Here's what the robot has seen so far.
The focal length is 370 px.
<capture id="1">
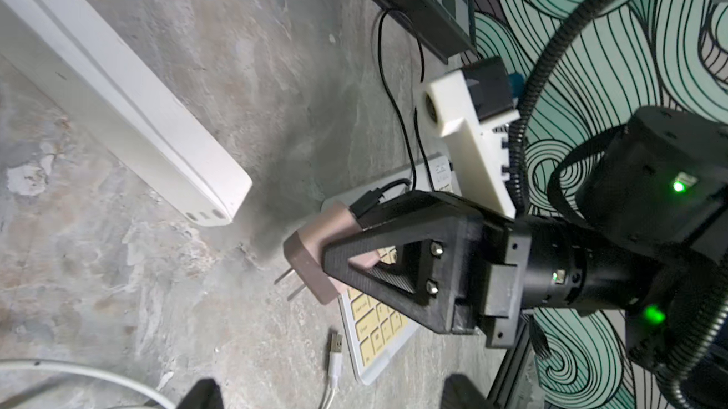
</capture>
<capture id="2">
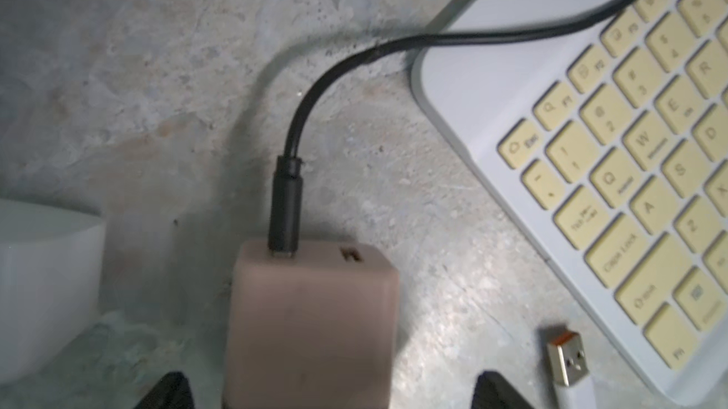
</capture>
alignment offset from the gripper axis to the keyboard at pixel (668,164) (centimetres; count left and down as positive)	-11.6, -3.5
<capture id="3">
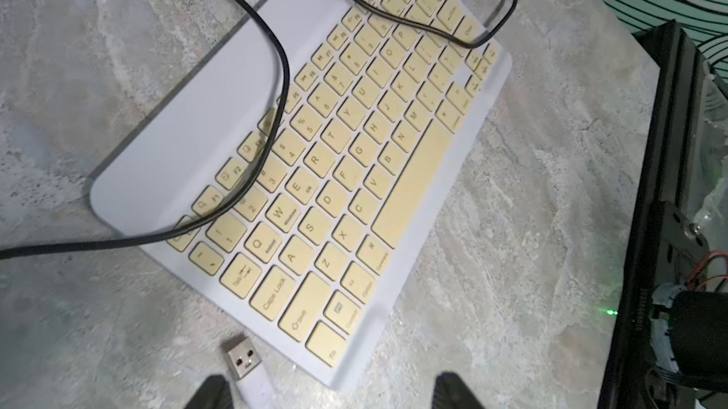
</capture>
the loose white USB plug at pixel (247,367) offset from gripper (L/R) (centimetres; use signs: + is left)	3.8
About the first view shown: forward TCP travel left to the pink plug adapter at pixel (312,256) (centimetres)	10.4
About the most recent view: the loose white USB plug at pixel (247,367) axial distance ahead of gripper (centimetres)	5.4
